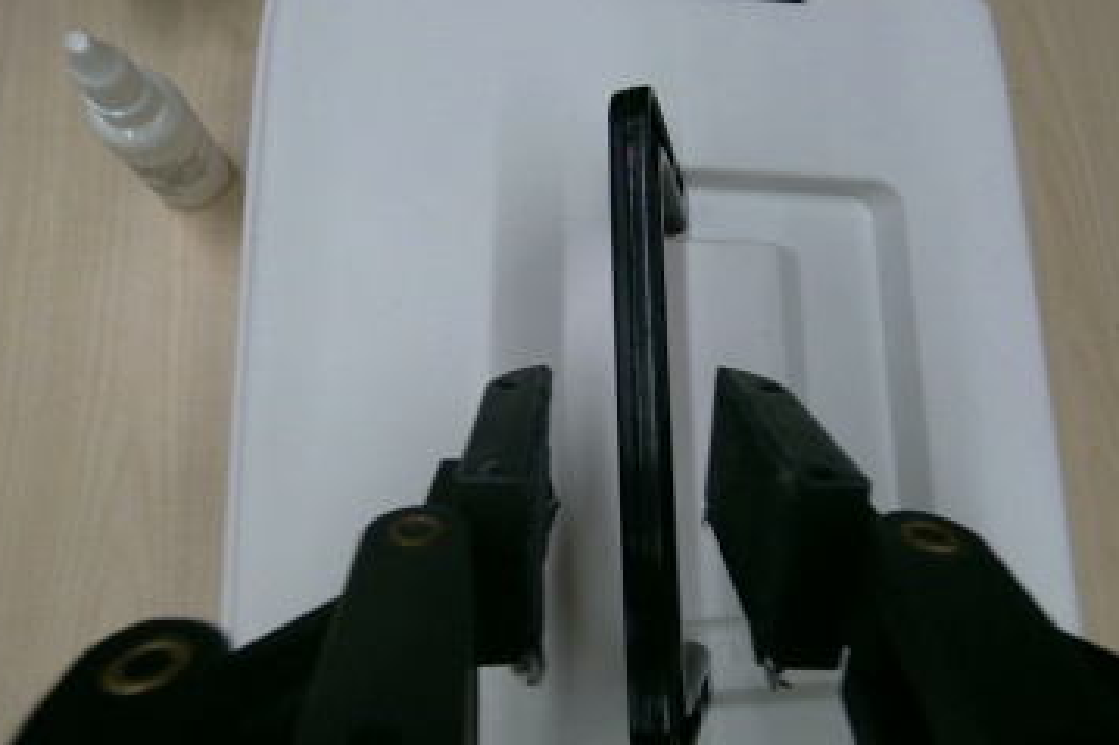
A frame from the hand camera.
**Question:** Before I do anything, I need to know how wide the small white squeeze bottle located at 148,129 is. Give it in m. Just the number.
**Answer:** 0.029

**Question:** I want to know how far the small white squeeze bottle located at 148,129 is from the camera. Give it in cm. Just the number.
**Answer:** 22.5

